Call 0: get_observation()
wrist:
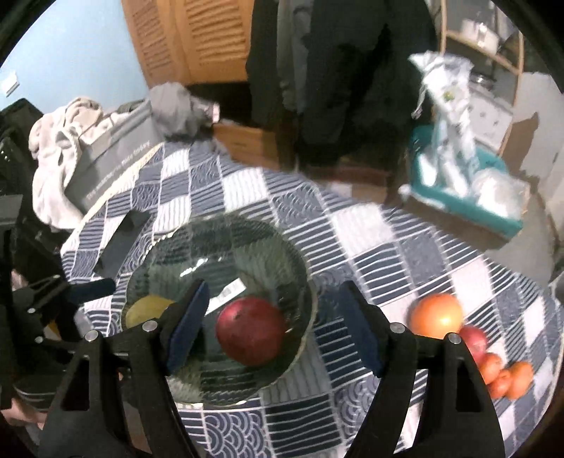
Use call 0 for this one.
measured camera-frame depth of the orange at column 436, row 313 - 6.4 inches
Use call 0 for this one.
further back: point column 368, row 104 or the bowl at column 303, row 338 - point column 368, row 104
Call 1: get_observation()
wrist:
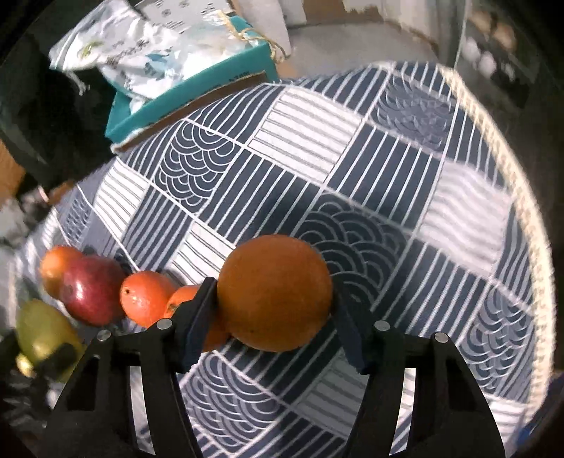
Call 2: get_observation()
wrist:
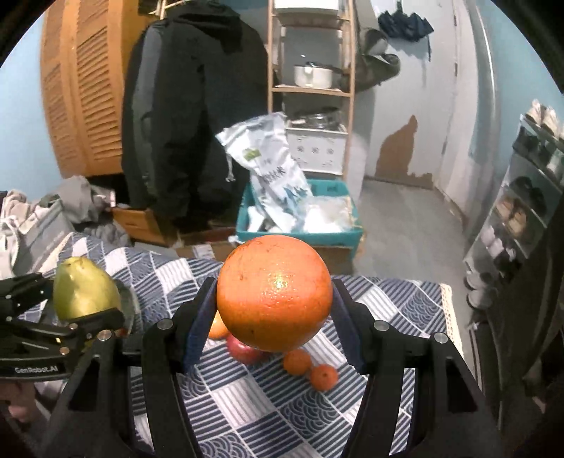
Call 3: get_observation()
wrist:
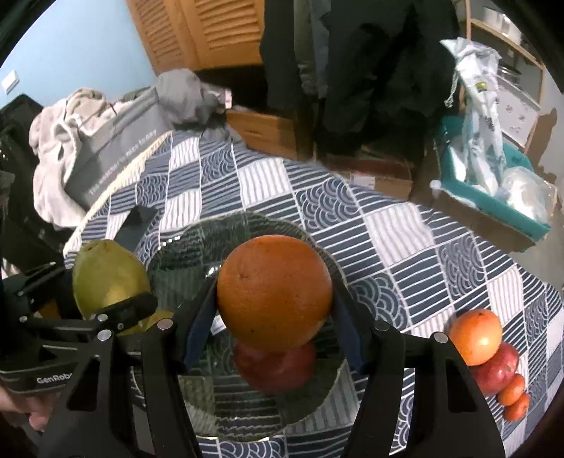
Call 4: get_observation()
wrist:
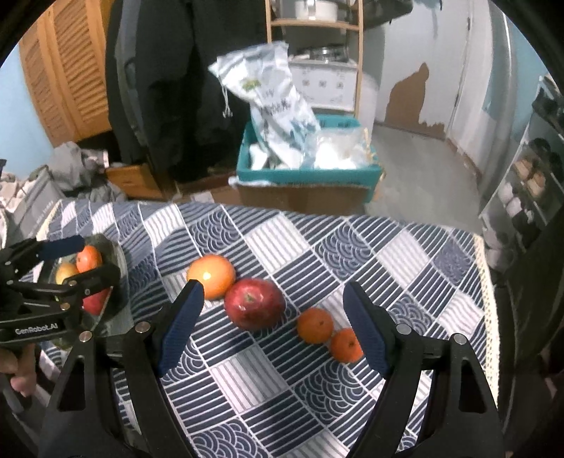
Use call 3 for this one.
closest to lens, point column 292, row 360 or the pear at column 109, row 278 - the pear at column 109, row 278
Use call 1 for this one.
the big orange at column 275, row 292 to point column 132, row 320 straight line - 4.7 inches
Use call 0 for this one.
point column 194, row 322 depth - 3.4 inches
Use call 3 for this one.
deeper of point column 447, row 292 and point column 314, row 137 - point column 314, row 137
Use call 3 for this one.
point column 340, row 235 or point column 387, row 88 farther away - point column 387, row 88
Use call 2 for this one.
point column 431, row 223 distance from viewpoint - 45.1 inches
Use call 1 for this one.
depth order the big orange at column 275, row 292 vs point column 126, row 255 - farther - point column 126, row 255
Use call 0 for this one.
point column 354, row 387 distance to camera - 6.8 inches
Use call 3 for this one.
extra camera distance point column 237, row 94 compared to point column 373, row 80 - 18.2 inches
